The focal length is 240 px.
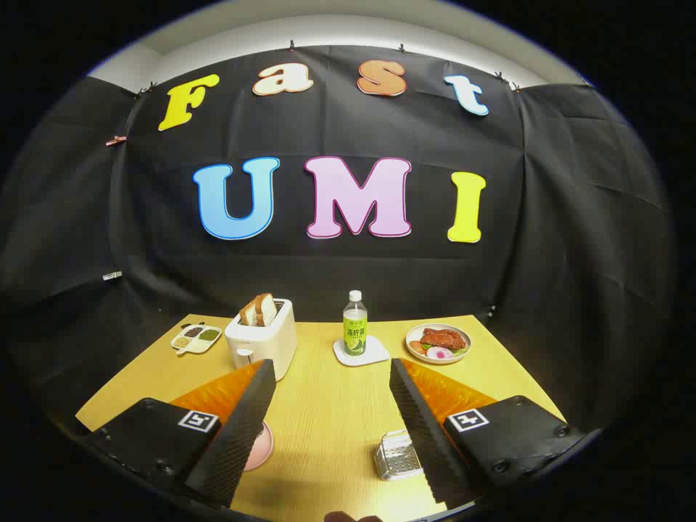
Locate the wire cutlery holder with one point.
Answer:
[397, 457]

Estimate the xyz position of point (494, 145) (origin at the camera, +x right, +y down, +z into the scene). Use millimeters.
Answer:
(590, -537, 709)

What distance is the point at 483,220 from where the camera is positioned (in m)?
0.789

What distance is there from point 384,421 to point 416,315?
56.0 cm

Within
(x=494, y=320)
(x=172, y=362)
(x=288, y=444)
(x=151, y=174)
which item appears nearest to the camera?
(x=288, y=444)

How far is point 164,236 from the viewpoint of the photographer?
0.755 m

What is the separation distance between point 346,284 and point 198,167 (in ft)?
2.465

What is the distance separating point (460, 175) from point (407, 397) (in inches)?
33.91

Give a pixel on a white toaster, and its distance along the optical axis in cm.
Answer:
[262,341], 45.7 cm

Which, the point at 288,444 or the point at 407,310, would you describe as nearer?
the point at 288,444

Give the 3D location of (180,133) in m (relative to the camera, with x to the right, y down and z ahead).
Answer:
(-0.652, -0.601, 0.631)

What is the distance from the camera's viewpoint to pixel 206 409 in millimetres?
70

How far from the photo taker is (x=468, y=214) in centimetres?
78.0

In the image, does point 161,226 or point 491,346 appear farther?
point 161,226

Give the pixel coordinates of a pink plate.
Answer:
(259, 449)

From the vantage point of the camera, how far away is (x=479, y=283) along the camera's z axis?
860 mm

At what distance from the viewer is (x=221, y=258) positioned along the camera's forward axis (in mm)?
792

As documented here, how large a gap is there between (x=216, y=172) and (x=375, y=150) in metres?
0.554

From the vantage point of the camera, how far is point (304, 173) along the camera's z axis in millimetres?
715

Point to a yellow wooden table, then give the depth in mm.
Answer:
(331, 420), 376 mm

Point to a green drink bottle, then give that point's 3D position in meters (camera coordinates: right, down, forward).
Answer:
[355,326], at (0.020, 0.186, 0.570)

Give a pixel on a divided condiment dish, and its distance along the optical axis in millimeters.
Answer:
(196, 337), 659 millimeters

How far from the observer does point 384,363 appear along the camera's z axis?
574mm
